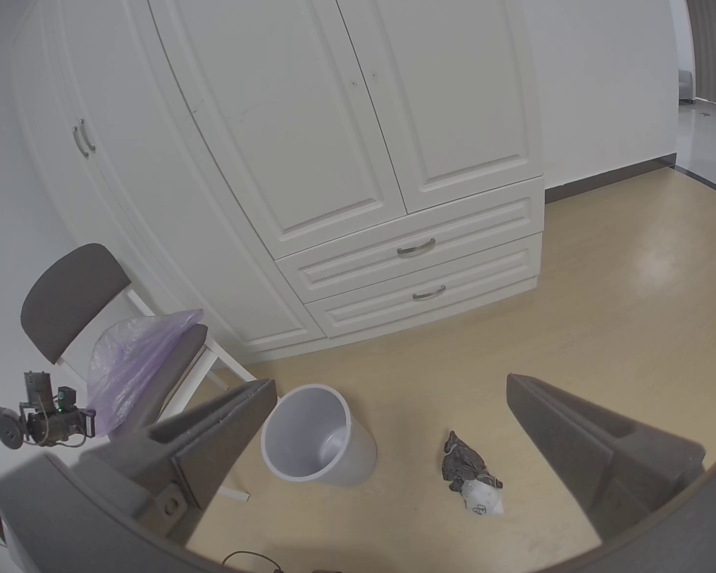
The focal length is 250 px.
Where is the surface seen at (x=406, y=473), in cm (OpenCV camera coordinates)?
(11.2, 48.9, 57.0)

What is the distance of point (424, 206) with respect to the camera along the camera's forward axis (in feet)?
1.969

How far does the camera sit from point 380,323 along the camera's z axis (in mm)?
882

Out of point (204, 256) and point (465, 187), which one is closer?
point (465, 187)

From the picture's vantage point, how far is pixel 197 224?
63.9cm

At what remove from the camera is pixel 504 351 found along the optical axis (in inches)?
27.47

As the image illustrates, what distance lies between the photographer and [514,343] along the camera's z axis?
2.296 feet

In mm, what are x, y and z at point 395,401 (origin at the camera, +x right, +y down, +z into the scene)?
(109, 354, 734)

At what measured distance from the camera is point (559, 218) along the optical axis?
99.4 cm

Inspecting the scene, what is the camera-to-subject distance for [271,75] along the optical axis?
40.7cm

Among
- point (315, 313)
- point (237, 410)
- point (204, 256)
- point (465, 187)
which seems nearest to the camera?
point (237, 410)

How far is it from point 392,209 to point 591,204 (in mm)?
1230

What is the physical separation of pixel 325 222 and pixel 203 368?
1.646 feet

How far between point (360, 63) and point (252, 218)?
17.90 inches

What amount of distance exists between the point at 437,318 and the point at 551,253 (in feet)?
1.930

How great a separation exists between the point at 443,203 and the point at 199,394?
129.5 centimetres

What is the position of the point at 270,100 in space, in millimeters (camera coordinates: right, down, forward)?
(-199, -391, 442)

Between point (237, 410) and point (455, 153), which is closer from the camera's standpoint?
point (237, 410)

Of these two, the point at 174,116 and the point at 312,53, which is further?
the point at 174,116

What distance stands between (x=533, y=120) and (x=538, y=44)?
75.7cm

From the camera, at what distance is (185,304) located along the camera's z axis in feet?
2.779

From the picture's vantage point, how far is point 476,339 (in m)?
0.771

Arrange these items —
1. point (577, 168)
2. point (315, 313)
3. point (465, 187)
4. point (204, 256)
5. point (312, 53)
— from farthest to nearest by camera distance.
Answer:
point (577, 168) > point (315, 313) > point (204, 256) > point (465, 187) > point (312, 53)
